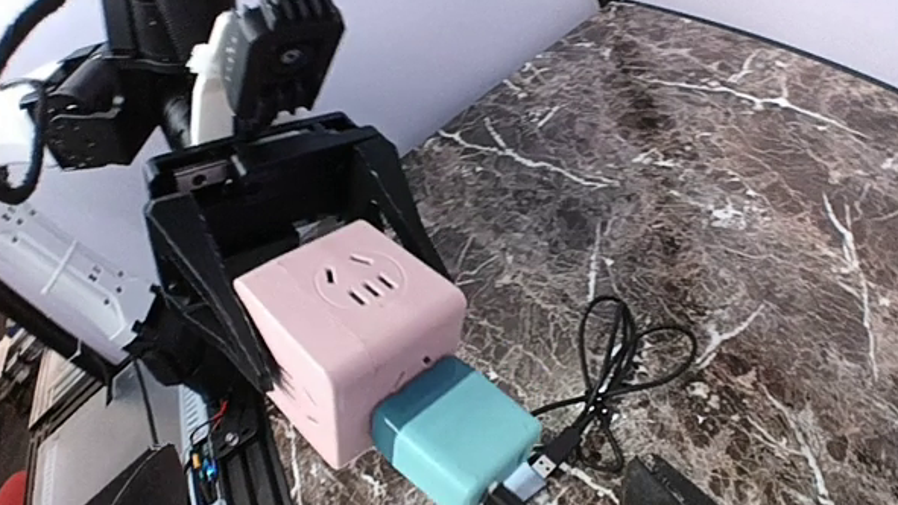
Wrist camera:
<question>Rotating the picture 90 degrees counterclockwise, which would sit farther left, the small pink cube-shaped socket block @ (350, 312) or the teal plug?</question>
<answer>the small pink cube-shaped socket block</answer>
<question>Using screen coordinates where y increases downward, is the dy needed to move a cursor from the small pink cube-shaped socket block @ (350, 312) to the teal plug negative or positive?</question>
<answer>positive</answer>
